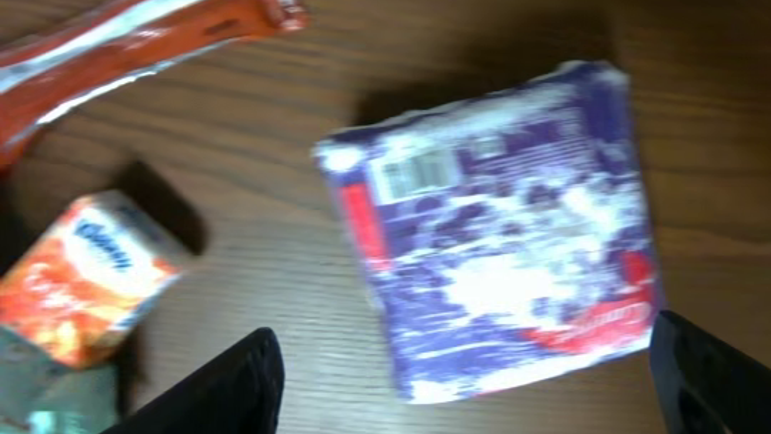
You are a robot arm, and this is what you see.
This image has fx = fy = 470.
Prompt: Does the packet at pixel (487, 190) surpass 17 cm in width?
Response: No

